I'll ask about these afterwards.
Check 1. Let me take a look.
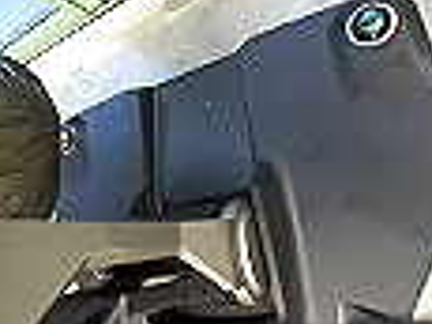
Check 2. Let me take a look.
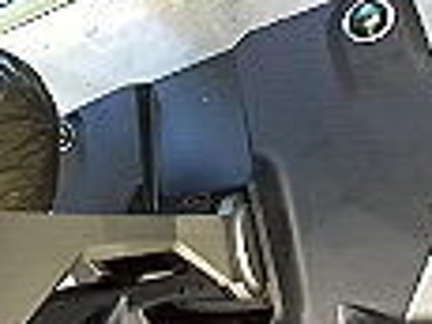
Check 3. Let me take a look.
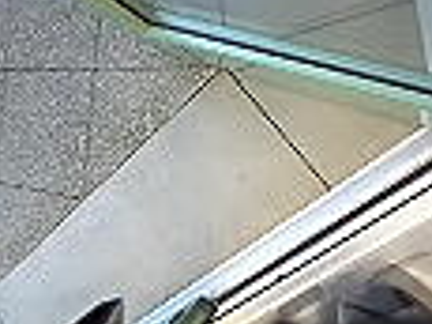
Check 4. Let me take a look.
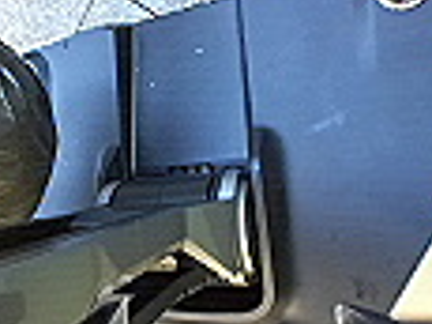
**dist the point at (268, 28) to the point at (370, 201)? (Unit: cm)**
23.9 centimetres

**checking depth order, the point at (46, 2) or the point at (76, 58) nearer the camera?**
The point at (76, 58)

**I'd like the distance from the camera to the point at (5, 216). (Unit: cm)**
29.4 centimetres

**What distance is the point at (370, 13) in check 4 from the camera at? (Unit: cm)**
39.7 centimetres

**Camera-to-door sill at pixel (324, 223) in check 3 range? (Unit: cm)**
103.1 centimetres

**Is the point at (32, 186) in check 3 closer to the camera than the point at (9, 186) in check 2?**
Nope

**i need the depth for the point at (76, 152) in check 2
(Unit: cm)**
63.0 centimetres

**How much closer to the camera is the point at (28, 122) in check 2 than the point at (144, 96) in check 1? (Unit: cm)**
31.1 centimetres

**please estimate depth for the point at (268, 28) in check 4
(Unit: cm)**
42.9 centimetres

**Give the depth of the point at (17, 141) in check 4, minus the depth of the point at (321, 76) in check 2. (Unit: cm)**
-17.2 centimetres

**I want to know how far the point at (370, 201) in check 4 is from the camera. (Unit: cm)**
39.8 centimetres

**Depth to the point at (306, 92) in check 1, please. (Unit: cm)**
46.0 centimetres

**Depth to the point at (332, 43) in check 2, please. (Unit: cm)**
44.9 centimetres

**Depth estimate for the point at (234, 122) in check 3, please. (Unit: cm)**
117.6 centimetres

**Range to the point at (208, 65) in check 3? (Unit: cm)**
121.4 centimetres

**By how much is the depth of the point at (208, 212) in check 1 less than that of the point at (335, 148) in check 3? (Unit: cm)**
64.3 centimetres

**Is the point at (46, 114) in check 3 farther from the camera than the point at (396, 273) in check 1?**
Yep

